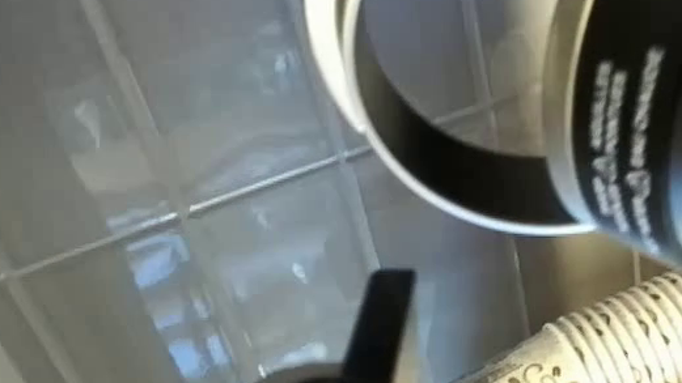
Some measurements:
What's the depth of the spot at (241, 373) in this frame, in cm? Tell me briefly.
Along the camera's viewing axis, the spot at (241, 373) is 70.8 centimetres out.
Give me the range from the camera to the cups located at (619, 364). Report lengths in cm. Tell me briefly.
In this image, the depth of the cups located at (619, 364) is roughly 61.2 centimetres.
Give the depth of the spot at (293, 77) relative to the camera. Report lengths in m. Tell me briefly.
From where the picture was taken, the spot at (293, 77) is about 0.590 metres away.
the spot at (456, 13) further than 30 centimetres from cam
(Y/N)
Y.
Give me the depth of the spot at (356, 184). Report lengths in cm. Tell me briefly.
The camera is separated from the spot at (356, 184) by 64.6 centimetres.
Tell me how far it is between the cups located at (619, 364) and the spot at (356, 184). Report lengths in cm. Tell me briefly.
Straight-line distance, the cups located at (619, 364) to the spot at (356, 184): 21.1 centimetres.
